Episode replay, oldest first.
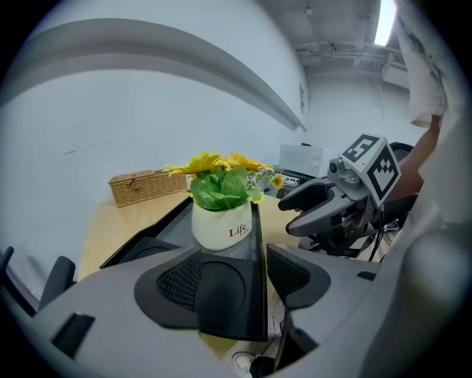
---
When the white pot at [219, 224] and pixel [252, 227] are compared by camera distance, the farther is pixel [252, 227].
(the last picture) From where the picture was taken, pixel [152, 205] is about 34 centimetres away.
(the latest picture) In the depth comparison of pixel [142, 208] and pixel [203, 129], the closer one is pixel [142, 208].
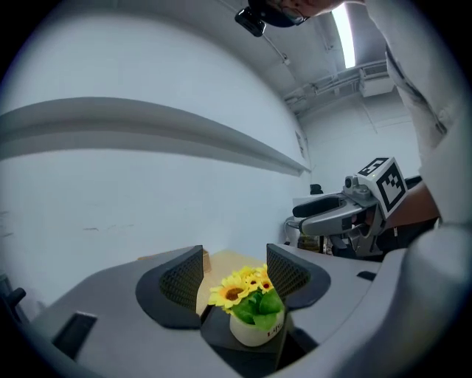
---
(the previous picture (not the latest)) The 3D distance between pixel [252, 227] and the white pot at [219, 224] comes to 9 centimetres.
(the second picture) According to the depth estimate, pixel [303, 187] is 212 centimetres from the camera.
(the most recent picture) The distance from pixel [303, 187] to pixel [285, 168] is 93 centimetres.
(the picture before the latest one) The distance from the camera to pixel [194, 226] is 20 centimetres.
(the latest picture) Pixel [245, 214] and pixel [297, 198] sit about 61 centimetres from each other.
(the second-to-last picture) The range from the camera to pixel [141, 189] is 35 centimetres.
